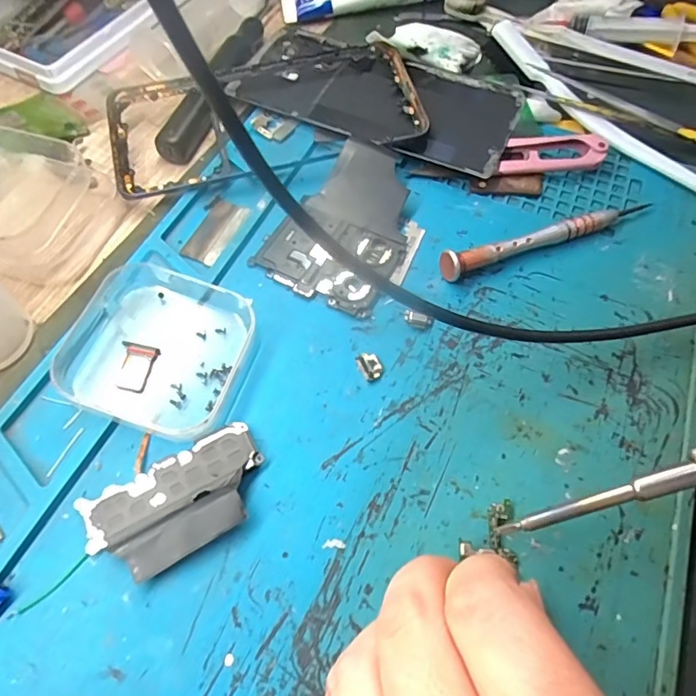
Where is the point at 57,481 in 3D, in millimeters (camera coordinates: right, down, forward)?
(-105, 48, 182)

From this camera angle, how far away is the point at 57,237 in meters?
0.243

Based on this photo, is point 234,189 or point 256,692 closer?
point 256,692

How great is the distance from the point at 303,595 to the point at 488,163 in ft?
0.705

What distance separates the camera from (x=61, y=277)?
23.2 cm

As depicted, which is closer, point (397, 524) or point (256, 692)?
point (256, 692)

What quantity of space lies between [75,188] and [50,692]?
8.52 inches

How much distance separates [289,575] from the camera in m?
0.171

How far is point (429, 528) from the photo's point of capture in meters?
0.180

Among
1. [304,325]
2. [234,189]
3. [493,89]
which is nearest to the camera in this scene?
[304,325]

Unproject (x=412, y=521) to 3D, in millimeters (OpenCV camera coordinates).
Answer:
(23, 62, 181)

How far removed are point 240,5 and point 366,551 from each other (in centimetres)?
34.5

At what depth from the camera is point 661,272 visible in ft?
0.779

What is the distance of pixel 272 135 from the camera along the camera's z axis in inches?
10.66

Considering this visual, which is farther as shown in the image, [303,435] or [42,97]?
[42,97]

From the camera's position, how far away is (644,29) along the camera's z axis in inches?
12.20

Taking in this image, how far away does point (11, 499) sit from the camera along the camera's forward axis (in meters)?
0.177

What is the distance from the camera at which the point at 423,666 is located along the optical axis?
10.8 centimetres

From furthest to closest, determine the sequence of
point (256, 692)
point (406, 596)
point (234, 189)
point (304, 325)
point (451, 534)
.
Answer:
point (234, 189) → point (304, 325) → point (451, 534) → point (256, 692) → point (406, 596)

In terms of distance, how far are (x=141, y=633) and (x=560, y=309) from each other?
204 mm

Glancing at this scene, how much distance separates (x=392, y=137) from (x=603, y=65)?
15.2cm

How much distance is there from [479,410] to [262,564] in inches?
3.92

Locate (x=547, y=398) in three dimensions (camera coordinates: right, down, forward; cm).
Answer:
(8.1, 2.0, 20.6)
